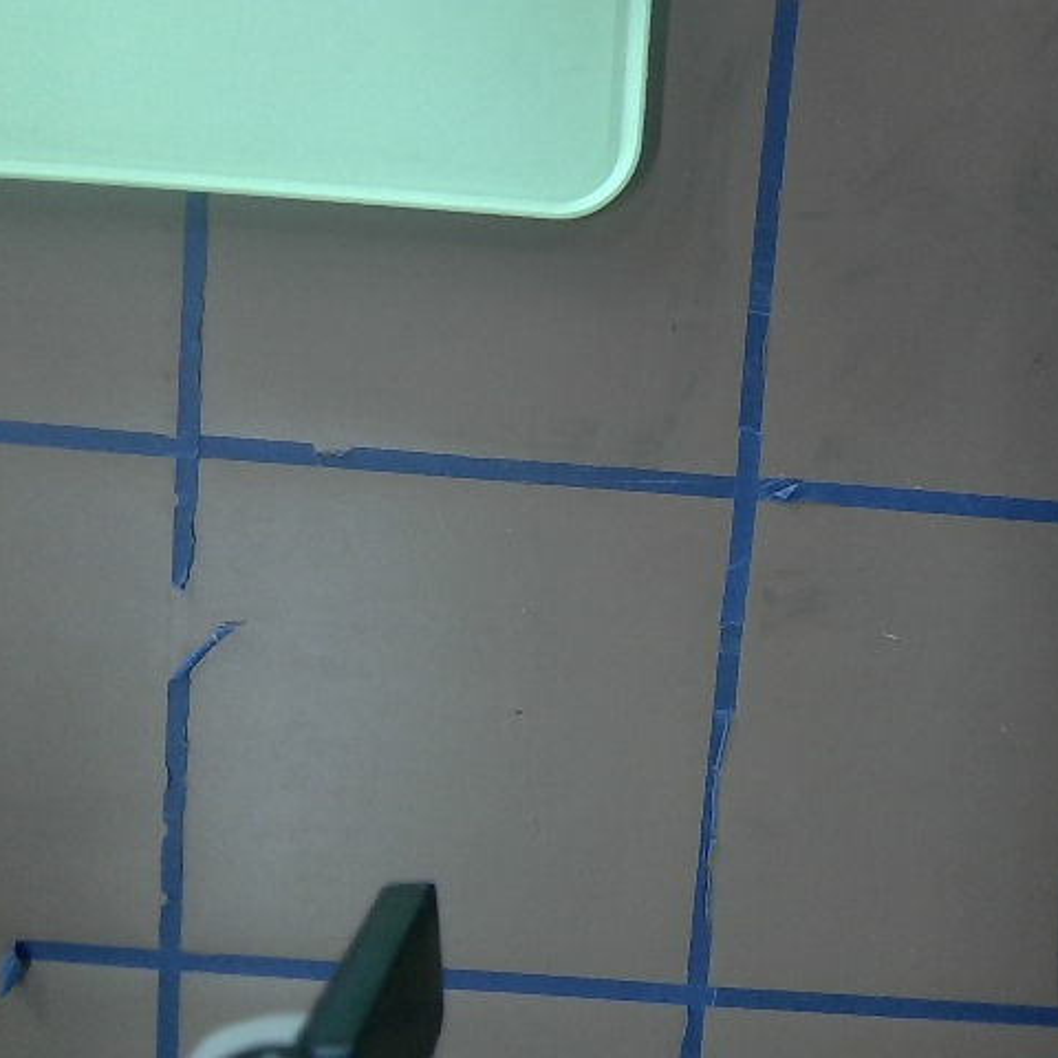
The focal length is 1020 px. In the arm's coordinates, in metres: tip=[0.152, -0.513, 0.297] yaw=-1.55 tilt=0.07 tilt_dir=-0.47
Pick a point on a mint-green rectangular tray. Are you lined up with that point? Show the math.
Mint-green rectangular tray: at (435, 104)
Spot straight below the gripper: (680, 632)
Gap right in the image ≈ -0.097 m
Gap up in the image ≈ 0.226 m
Image right, in the arm's axes = (cos(yaw), sin(yaw)) = (cos(-1.55), sin(-1.55)) = (0.021, -1.000)
Image up, in the arm's axes = (-sin(yaw), cos(yaw)) = (1.000, 0.021)
Move = gap right × image right + gap up × image up = -0.097 × (0.021, -1.000) + 0.226 × (1.000, 0.021) = (0.224, 0.102) m
Target = tip + move = (0.152, -0.513) + (0.224, 0.102) = (0.376, -0.411) m
Distance to move = √(0.224² + 0.102²) = 0.246 m
Lined up (within 0.02 m)? 0.246 ≥ 0.02, so no
